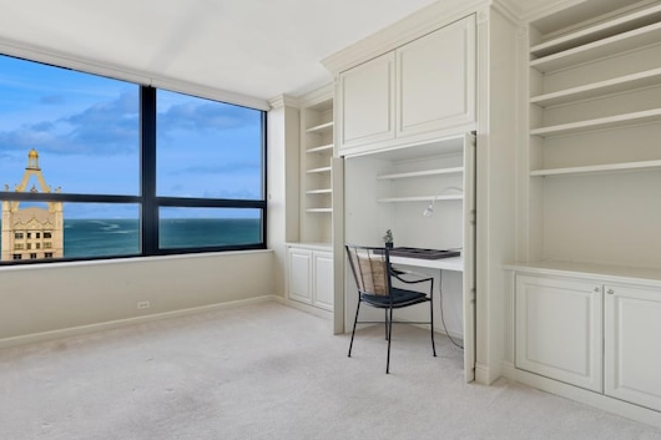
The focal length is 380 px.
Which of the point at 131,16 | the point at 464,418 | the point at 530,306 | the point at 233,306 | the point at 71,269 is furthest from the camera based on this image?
the point at 233,306

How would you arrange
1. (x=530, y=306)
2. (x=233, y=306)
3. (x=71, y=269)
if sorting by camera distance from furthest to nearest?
(x=233, y=306), (x=71, y=269), (x=530, y=306)

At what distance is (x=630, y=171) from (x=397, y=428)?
220 cm

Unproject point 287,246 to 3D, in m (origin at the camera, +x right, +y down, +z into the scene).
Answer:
(-0.54, 0.34, 4.83)

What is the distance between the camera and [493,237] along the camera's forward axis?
2.51 meters

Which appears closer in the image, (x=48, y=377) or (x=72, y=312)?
(x=48, y=377)

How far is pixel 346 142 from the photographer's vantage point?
3598 mm

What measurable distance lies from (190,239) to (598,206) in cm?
417

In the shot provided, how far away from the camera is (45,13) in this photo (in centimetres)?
297

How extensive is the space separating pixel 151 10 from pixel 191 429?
2885 millimetres

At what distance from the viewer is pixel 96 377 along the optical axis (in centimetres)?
274

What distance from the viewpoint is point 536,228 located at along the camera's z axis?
9.13ft

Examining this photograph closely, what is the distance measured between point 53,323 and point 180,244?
1.41 metres

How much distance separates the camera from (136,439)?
194 centimetres

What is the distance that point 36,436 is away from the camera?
198 centimetres

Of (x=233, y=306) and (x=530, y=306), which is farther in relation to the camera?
(x=233, y=306)

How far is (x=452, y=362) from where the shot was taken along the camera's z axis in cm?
288

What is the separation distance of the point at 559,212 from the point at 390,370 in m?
1.72

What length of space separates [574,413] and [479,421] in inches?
23.2

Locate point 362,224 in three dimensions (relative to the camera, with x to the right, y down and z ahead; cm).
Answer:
(32, 5, 379)

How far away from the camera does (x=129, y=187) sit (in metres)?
4.24

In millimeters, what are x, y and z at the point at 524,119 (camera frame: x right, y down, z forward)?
(1405, -729, 2694)
